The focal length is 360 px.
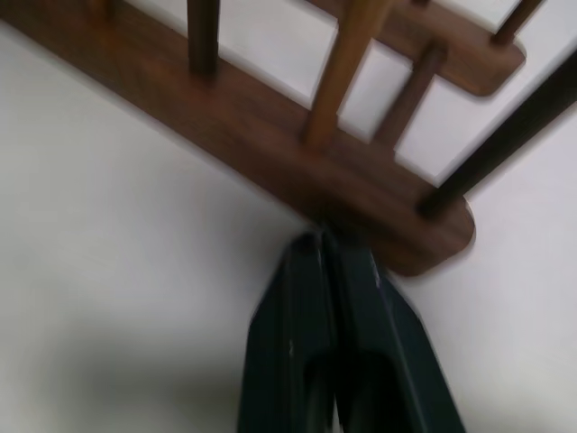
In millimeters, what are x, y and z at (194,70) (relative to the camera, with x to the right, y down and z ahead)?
(-26, -42, 102)

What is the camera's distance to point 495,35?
0.150 meters

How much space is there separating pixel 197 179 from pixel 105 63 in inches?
1.71

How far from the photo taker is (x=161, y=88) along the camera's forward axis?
10.2 cm

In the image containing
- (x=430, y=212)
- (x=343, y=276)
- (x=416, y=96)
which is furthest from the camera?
(x=416, y=96)

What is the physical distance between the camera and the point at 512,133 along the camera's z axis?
0.064 m

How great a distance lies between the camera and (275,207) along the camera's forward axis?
114mm

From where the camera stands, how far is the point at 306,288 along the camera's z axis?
66mm

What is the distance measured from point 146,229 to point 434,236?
0.261 feet

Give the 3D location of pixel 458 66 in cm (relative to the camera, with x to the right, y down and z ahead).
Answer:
(7.7, -6.6, 15.6)

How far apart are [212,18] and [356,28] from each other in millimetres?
40

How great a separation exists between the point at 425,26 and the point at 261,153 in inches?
4.16

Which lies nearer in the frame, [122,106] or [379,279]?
[379,279]

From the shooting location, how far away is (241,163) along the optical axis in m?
0.104

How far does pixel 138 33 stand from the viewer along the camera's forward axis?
106 millimetres

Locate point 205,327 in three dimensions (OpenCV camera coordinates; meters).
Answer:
(-0.020, 0.028, 0.091)

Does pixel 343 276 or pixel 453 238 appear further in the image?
pixel 453 238

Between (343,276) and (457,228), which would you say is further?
(457,228)

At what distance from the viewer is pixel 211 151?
107 millimetres

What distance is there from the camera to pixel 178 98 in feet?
0.335

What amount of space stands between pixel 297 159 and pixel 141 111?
0.206 feet

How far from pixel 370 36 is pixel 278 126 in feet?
0.123

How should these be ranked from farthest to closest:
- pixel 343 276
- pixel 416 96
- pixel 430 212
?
pixel 416 96 → pixel 430 212 → pixel 343 276
